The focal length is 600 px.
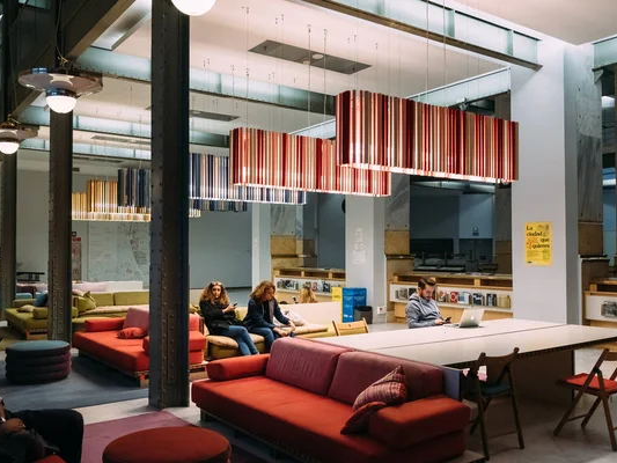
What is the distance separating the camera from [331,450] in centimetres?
405

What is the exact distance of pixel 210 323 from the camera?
8533 mm

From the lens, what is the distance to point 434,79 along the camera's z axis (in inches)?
459

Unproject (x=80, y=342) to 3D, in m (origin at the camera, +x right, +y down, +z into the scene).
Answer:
(-3.51, 1.70, 9.17)

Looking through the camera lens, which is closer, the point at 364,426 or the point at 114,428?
the point at 364,426

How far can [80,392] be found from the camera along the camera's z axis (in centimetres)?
707

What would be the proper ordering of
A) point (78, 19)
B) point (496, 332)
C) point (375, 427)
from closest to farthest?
1. point (375, 427)
2. point (496, 332)
3. point (78, 19)

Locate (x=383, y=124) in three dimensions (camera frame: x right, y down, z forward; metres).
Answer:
(0.78, -1.11, 6.19)

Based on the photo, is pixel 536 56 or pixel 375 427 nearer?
pixel 375 427

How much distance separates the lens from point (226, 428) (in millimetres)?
5582

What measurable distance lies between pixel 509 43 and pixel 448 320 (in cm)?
460

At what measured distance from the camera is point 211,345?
8.23 m

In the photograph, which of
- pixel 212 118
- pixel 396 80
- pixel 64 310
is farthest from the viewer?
pixel 212 118

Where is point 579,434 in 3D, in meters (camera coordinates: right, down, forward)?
(2.46, 1.84, 5.47)

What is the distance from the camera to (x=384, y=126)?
6.21 meters

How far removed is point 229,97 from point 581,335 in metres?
7.93

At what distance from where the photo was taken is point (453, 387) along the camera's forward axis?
4550mm

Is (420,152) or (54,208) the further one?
(54,208)

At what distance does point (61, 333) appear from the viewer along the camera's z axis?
9.83m

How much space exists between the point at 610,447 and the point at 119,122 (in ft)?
45.1

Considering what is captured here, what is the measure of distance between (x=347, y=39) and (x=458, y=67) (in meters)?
2.64

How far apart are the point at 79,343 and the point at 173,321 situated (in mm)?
3563

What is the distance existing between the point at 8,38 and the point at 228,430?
975 cm
